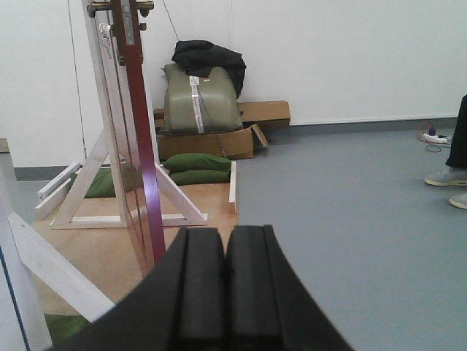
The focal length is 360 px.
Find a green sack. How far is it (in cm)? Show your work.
Position in the image: (192, 161)
Edges: (163, 163), (230, 161)
Size in pixels = sqrt((230 - 163)^2 + (163 - 161)^2) = 67 px
Real size: about 45.1 cm
Depth = focal length * real size / size in pixels = 360 * 45.1 / 67 = 242.3 cm
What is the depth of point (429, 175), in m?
2.276
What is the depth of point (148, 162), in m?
0.979
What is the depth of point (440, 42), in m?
3.047
